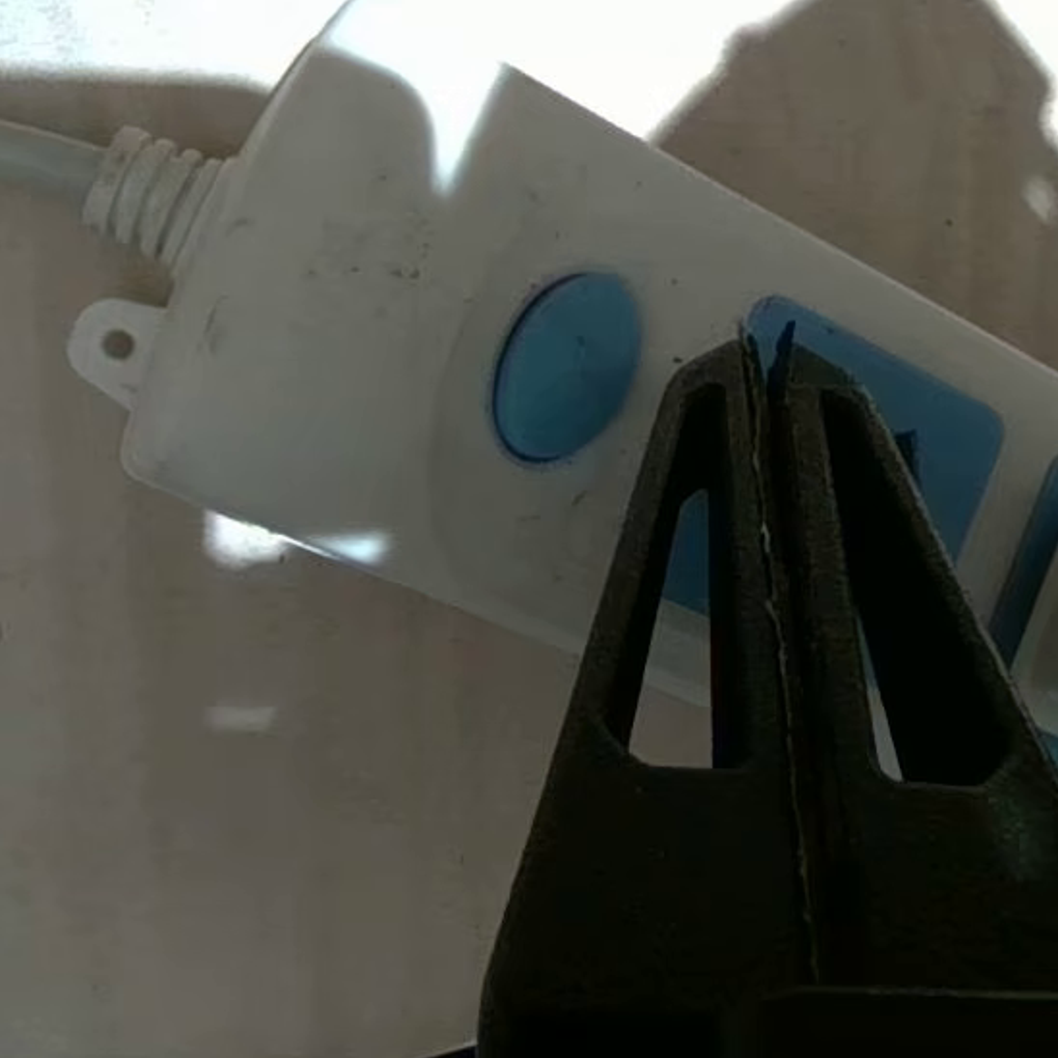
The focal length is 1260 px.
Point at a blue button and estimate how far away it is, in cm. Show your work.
Pixel: (566, 361)
Opposite edges: (534, 462), (597, 273)
Size in the image = √((597 − 534)² + (462 − 273)²) = 199 px
True size ≈ 2.3 cm
Depth = focal length × true size ÷ size in the image = 1260 × 2.3 ÷ 199 = 14.6 cm
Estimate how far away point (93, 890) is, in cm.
15.7
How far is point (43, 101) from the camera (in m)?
0.14
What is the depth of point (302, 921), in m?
0.17
